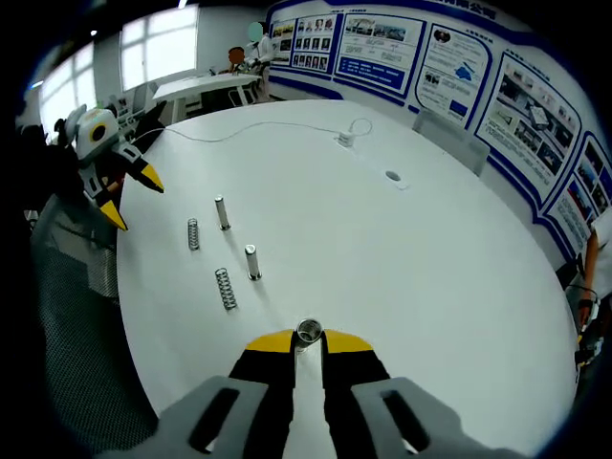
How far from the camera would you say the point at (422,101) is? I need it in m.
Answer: From where the picture was taken, the point at (422,101) is about 1.502 m away.
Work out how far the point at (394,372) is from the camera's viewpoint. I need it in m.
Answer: The scene depth at the point at (394,372) is 0.184 m.
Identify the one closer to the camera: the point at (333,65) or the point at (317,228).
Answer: Of the two, the point at (333,65) and the point at (317,228), the one nearest the camera is the point at (317,228).
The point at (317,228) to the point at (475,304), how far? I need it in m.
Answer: The segment joining the point at (317,228) and the point at (475,304) has a length of 0.315 m.
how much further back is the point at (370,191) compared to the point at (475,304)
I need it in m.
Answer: Seen from the camera, the point at (370,191) lies further off than the point at (475,304) by about 0.144 m.
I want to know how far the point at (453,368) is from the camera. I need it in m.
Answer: From where the picture was taken, the point at (453,368) is about 0.182 m away.
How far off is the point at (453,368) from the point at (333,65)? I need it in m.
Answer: Measured point to point, the point at (333,65) and the point at (453,368) are 3.210 m apart.
